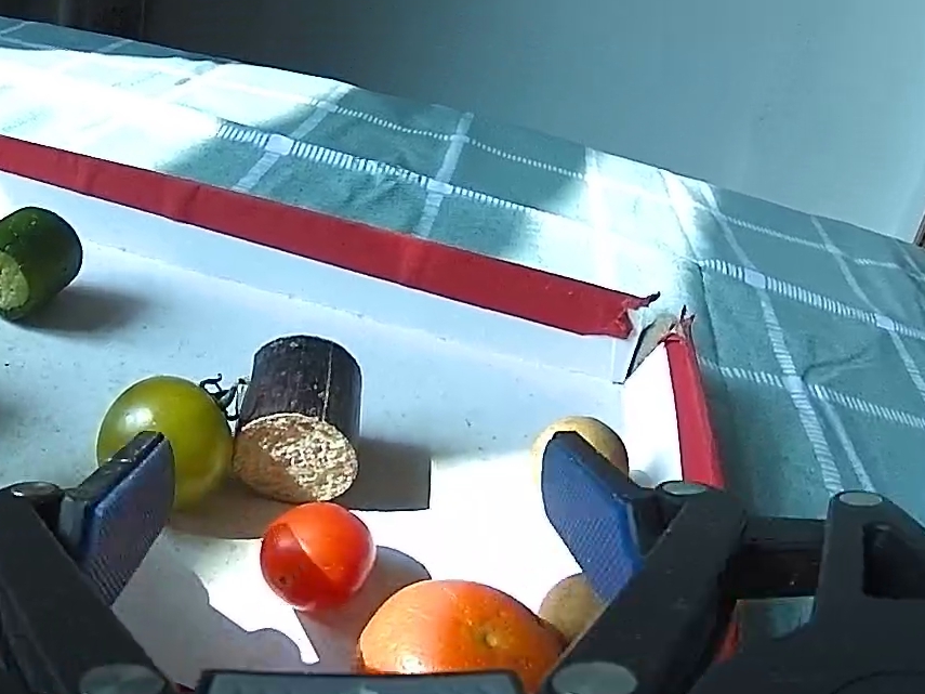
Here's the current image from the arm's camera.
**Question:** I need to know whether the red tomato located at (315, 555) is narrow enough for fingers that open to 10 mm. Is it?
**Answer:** no

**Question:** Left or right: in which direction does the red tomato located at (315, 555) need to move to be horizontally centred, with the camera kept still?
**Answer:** right

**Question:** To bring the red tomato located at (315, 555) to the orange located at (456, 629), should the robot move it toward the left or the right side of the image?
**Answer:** right

